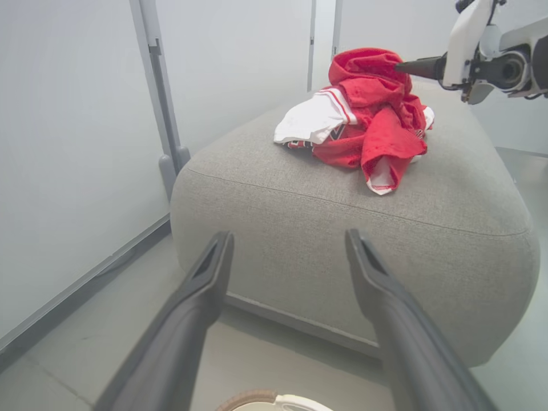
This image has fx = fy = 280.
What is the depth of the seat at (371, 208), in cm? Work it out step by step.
Real span: about 50.0 cm
Edges: (181, 170), (538, 242)
Apparent span = sqrt((538 - 181)^2 + (242 - 170)^2) = 364 px
Distance from the camera = focal length * real span / apparent span = 280 * 50.0 / 364 = 38.5 cm
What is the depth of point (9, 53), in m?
0.385
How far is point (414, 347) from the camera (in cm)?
6.1
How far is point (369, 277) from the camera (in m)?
0.083
